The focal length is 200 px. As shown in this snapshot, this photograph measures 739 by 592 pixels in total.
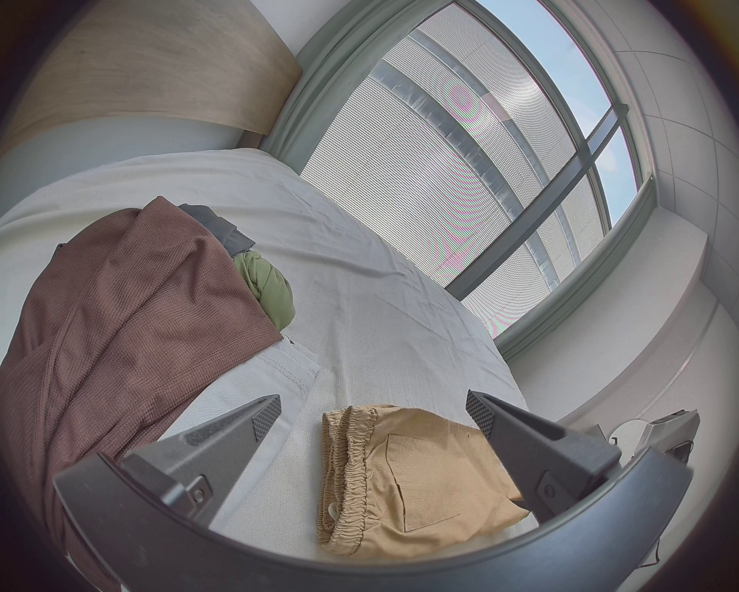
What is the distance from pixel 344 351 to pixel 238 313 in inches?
7.16

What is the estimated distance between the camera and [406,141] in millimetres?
934

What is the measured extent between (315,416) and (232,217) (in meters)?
0.396

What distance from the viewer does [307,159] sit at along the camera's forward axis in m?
0.903

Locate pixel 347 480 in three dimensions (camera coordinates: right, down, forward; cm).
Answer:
(-2.0, 17.1, 14.5)

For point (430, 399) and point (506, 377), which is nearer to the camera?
point (430, 399)

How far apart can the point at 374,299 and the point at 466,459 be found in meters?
0.425

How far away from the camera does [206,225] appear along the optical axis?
216 mm

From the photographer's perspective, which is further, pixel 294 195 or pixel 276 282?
pixel 294 195

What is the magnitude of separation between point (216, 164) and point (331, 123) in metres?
0.742

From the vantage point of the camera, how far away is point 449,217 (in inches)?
47.36

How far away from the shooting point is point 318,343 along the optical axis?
304mm

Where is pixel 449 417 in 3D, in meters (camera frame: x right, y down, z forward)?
(0.175, 0.264, 0.379)

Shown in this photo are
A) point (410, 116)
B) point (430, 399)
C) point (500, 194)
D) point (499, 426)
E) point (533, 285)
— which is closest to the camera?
point (499, 426)

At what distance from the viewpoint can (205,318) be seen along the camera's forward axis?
6.59 inches

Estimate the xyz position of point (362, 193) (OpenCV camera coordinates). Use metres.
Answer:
(-0.040, -0.608, 1.093)

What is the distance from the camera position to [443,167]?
3.351 ft

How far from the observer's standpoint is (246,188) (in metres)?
0.464

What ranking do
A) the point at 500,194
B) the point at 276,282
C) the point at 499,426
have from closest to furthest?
the point at 499,426
the point at 276,282
the point at 500,194

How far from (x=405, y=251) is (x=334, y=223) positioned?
0.695 m

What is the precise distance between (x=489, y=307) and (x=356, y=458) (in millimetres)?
1691

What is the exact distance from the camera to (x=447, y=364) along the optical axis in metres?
0.551
